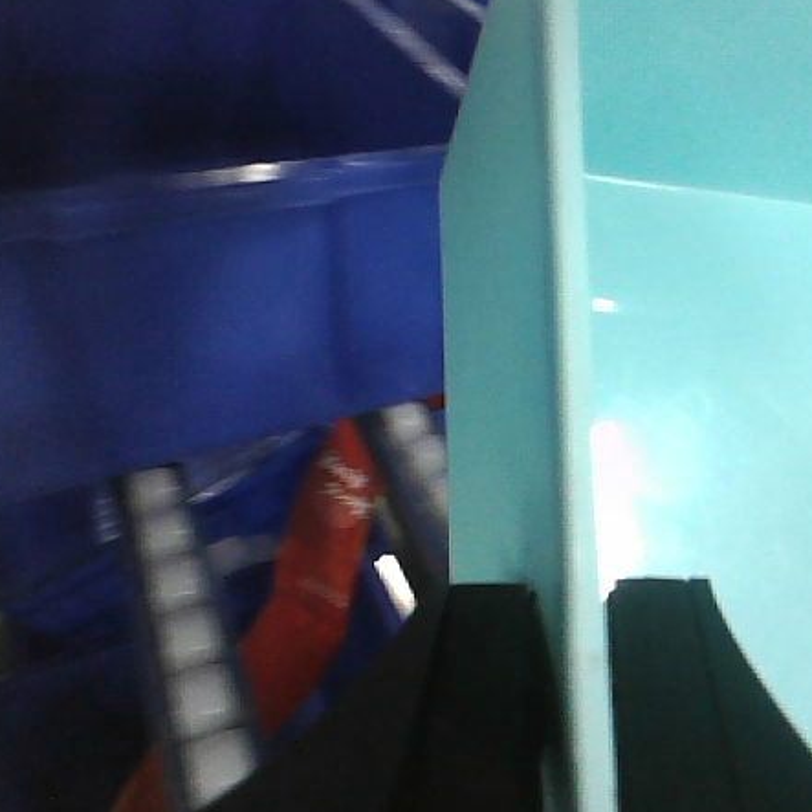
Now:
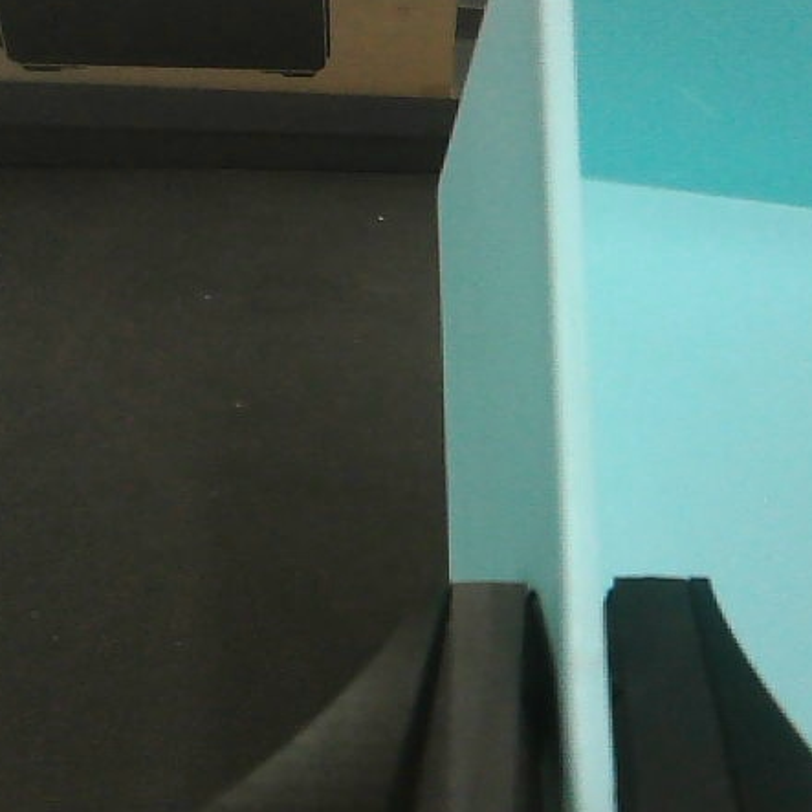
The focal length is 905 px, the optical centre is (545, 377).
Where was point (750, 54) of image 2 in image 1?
[753, 55]
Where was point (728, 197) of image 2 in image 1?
[732, 198]
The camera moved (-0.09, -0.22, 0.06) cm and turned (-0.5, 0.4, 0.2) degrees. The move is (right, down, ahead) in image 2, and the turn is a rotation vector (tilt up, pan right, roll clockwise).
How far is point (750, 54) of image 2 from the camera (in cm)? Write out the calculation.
Same point in image 1: (753, 55)
Lens distortion: small
Corrected for the turn = (753, 55) rotated by (0.5, -0.4, -0.2) degrees = (746, 46)
Disparity in y = 46 − 54 = -8 px, too small to triangulate
Depth by eye ≈ 21.4 cm
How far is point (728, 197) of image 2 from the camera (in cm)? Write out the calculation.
Same point in image 1: (732, 198)
Lens distortion: small
Corrected for the turn = (732, 198) rotated by (0.5, -0.4, -0.2) degrees = (725, 189)
Disparity in y = 189 − 197 = -8 px, too small to triangulate
Depth by eye ≈ 25.0 cm
